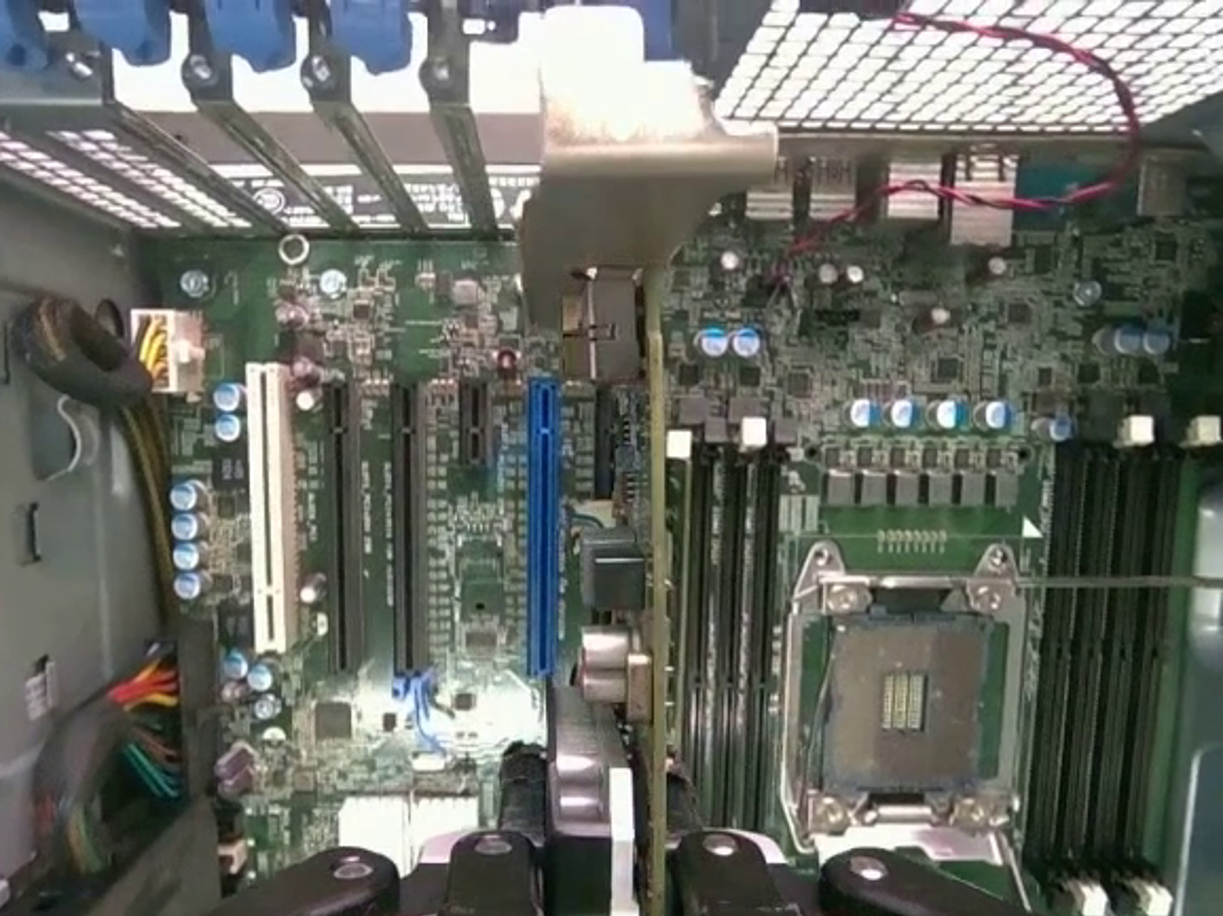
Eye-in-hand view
> Tell me the width of the square processor socket seen at (910, 675) in the real world.
Somewhere near 4.9 cm.
> Tell me the distance from the viewpoint to the square processor socket seen at (910, 675).
Its depth is about 26.5 cm.
